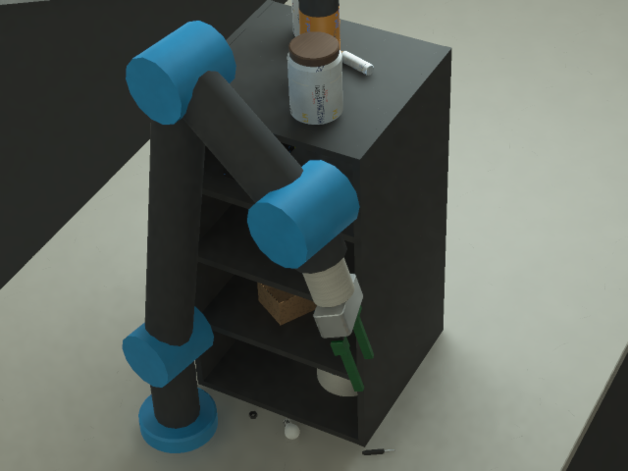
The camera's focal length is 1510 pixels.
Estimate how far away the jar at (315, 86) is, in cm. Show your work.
True size ≈ 13.4 cm
Edges: (314, 31), (316, 125)
Size in pixels = √((316 - 314)² + (125 - 31)²) = 94 px
Depth = focal length · true size / size in pixels = 1510 · 13.4 / 94 = 215.3 cm
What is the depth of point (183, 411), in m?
2.509
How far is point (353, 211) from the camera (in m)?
1.983
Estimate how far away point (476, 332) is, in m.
2.732
